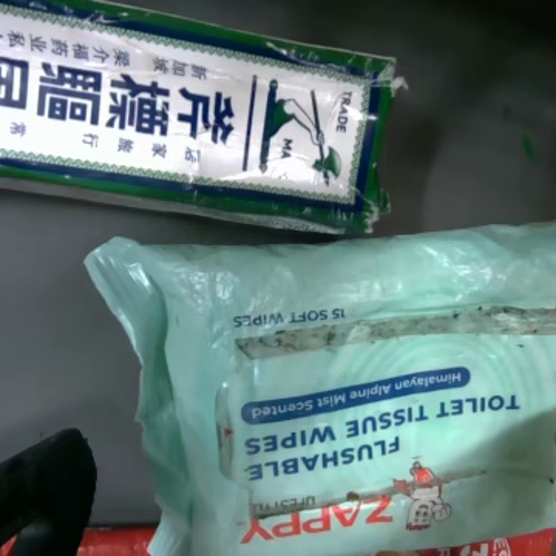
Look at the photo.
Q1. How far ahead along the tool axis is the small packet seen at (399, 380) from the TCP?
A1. Around 1.4 cm

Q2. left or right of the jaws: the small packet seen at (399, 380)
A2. Right

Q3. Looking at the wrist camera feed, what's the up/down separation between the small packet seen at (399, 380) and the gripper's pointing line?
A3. 0.7 cm up

